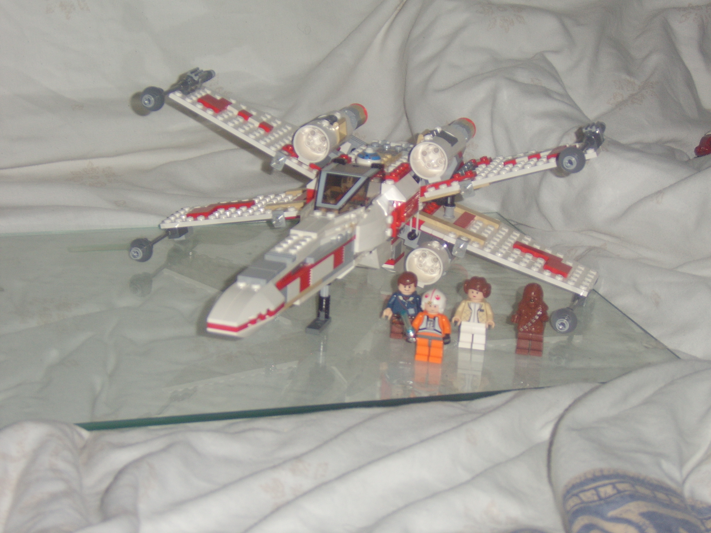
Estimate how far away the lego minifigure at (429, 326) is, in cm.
81.3
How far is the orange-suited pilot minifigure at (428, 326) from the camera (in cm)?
81.3
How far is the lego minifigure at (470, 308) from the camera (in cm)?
83.5
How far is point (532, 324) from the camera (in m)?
0.82
